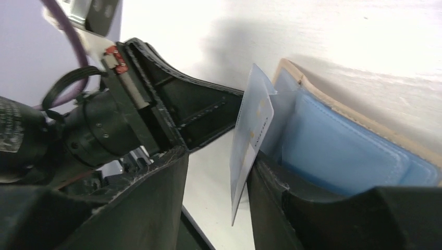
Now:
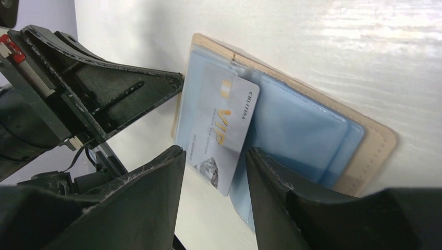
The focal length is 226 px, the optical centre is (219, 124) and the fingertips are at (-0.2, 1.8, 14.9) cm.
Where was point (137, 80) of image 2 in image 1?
[221, 99]
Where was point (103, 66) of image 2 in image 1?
[194, 83]
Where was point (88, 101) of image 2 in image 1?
[173, 116]
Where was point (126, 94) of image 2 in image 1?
[210, 112]
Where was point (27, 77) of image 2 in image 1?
[126, 88]
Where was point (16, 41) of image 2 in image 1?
[122, 53]
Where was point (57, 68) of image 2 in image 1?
[151, 81]
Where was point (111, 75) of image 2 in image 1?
[198, 92]
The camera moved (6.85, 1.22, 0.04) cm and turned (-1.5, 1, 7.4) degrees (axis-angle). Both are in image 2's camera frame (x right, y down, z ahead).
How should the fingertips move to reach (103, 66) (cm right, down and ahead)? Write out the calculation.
Match in image 1: (194, 83)
Lens distortion: small
With the camera's turn undone = (194, 83) rotated by (1.5, -1, -7.4) degrees = (184, 81)
Parallax in x = 184 - 103 = 81 px
Pixels from centre = 184 - 219 = -35 px
Depth = (focal length · move right - pixels from centre · move ahead) / parallax = (226 · 6.85 - (-35) · 0.04) / 81 = (1548.1 - (-1.4)) / 81 = 1549.5 / 81 = 19.1 cm
Right of the camera = (x - centre x) · depth / focal length = (103 - 219) · 19.1 / 226 = -9.8 cm
Down from the camera = (y - centre y) · depth / focal length = (66 - 124) · 19.1 / 226 = -4.9 cm
Offset = (right, down, depth) - fingertips = (-9.8, -4.9, 19.1) - (-0.2, 1.8, 14.9) = (-9.6, -6.7, 4.2) cm
Would the fingertips close on that exact spot? no
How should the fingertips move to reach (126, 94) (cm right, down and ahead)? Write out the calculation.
Match in image 1: (210, 112)
Lens distortion: small
With the camera's turn undone = (210, 112) rotated by (1.5, -1, -7.4) degrees = (204, 108)
Parallax in x = 204 - 126 = 78 px
Pixels from centre = 204 - 219 = -15 px
Depth = (focal length · move right - pixels from centre · move ahead) / parallax = (226 · 6.85 - (-15) · 0.04) / 78 = (1548.1 - (-0.6)) / 78 = 1548.7 / 78 = 19.9 cm
Right of the camera = (x - centre x) · depth / focal length = (126 - 219) · 19.9 / 226 = -8.2 cm
Down from the camera = (y - centre y) · depth / focal length = (94 - 124) · 19.9 / 226 = -2.6 cm
Offset = (right, down, depth) - fingertips = (-8.2, -2.6, 19.9) - (-0.2, 1.8, 14.9) = (-8.0, -4.4, 5.0) cm
Would the fingertips close on that exact spot? no
